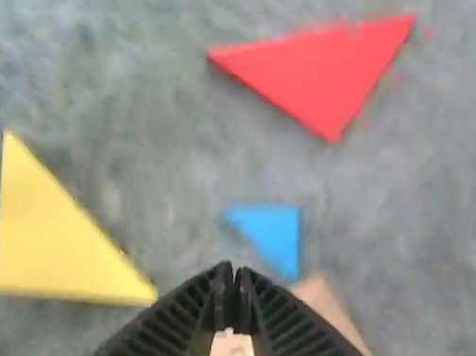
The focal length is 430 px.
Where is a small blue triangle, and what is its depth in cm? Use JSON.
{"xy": [271, 232], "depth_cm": 21.7}
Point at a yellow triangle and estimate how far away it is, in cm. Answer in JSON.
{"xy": [49, 232], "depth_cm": 19.6}
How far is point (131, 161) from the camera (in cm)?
20.7
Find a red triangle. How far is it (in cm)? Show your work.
Pixel: (319, 64)
Edge pixels: (310, 29), (332, 141)
Size in the image = sqrt((332 - 310)^2 + (141 - 29)^2) = 114 px
Actual size: about 5.6 cm
Distance from the camera = focal length * actual size / size in the image = 430 * 5.6 / 114 = 21.1 cm
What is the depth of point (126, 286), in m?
0.203
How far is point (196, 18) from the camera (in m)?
0.207
